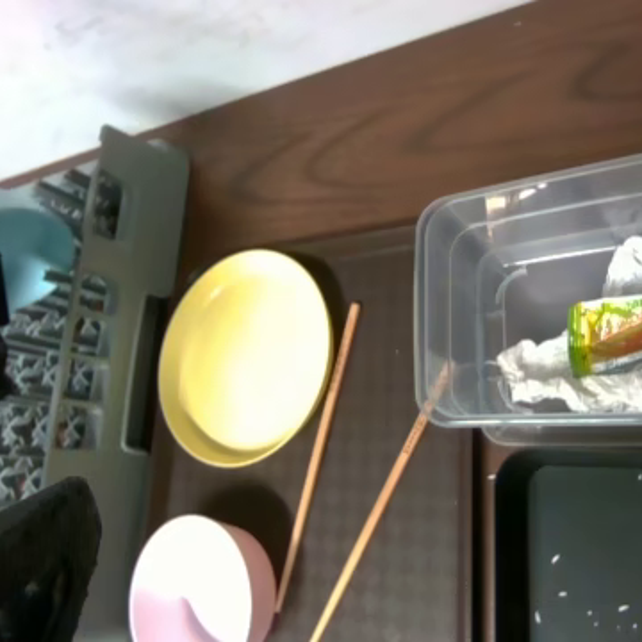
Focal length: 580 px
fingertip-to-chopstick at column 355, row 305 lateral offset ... Left by 2.0 centimeters.
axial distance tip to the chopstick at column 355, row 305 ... 36.1 centimeters.
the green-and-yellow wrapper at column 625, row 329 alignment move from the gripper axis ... Right by 14.3 centimeters; down by 7.4 centimeters.
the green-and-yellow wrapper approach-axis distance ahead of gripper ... 23.4 centimeters.
